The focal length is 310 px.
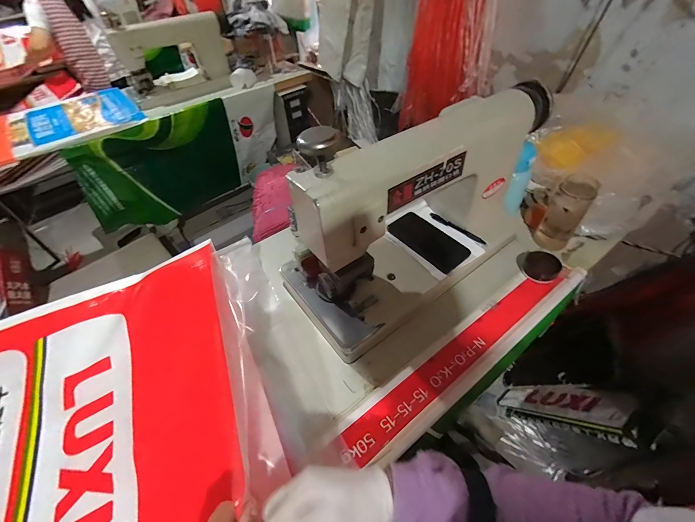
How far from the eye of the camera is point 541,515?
11.09 inches

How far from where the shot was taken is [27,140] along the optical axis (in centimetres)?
114.1

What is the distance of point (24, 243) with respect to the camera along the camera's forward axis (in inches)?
54.69

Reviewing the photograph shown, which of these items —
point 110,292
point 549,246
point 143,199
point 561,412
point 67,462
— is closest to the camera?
point 67,462

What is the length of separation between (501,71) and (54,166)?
2366 mm

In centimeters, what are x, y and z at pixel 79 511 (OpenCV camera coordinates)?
(-32.0, 29.8, 37.2)

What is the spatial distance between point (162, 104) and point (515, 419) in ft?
5.957

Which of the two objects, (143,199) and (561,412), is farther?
(143,199)

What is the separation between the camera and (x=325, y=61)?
1497 mm

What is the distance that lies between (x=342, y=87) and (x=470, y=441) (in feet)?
5.100

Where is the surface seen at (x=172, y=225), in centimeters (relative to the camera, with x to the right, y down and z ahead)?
(-94.1, -19.2, 167.1)

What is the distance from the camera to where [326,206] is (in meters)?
0.388

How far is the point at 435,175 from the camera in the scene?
476mm

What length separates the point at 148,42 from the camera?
1.258 metres

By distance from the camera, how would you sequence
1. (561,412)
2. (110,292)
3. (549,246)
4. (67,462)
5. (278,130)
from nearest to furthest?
(67,462) → (110,292) → (549,246) → (561,412) → (278,130)

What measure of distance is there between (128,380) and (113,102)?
1408 millimetres

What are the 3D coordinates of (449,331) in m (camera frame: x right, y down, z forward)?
(0.186, 0.128, 0.569)

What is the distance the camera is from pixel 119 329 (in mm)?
521

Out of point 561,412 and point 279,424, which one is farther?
point 561,412

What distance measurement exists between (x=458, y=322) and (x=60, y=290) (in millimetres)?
1524

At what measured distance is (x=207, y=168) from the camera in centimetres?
159.7

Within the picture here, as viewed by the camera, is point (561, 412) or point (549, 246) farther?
point (561, 412)

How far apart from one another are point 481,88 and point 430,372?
3.090 ft
